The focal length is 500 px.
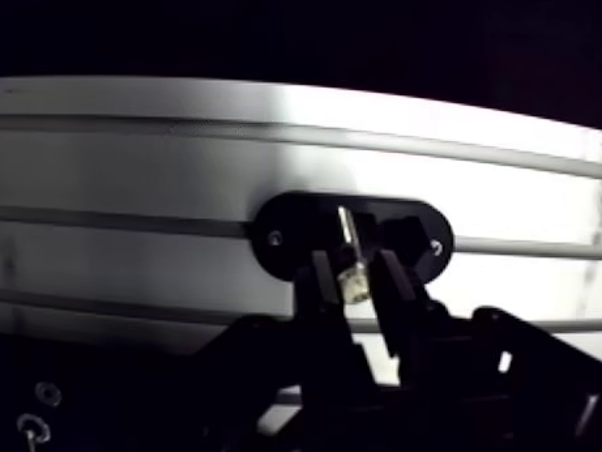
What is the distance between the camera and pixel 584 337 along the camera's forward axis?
288 millimetres

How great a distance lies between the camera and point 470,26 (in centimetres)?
23.3

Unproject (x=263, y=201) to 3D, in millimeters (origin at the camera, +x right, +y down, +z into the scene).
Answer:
(-19, -12, 247)

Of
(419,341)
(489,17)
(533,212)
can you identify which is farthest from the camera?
(533,212)

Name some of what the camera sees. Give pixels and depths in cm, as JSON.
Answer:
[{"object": "shiny metal bolt", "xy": [355, 285], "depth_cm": 17.6}, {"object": "small black oval fixture", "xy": [427, 226], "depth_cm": 25.0}]

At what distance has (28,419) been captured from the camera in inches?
10.29

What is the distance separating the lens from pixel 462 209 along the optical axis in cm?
25.7

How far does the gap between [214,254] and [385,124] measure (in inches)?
4.23

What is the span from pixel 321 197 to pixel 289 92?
2.11 inches

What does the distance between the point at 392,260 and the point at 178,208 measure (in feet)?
0.393

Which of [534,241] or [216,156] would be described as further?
[534,241]

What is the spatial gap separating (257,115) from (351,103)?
0.150ft

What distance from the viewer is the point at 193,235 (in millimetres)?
249

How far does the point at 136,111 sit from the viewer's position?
0.754 feet

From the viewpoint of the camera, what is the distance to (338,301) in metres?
0.145

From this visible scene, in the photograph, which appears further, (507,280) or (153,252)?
(507,280)

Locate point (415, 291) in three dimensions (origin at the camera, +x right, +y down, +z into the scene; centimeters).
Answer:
(3.5, 2.0, 15.1)

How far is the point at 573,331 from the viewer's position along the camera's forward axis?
0.288 meters
